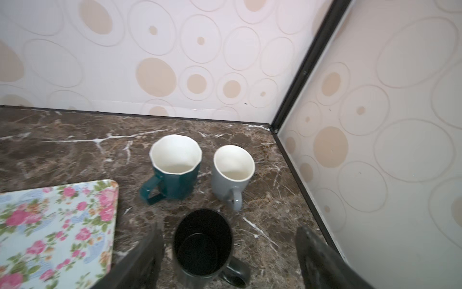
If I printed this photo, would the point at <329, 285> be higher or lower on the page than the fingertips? lower
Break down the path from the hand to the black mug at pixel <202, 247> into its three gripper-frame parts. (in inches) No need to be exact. 2 left / 7 down / 4 forward
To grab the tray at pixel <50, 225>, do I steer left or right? left
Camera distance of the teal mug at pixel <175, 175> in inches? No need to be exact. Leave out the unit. 10
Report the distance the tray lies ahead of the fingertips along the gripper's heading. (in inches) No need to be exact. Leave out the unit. 4
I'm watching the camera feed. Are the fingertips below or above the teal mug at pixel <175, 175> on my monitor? below
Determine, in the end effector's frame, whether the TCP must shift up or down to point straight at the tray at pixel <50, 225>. down
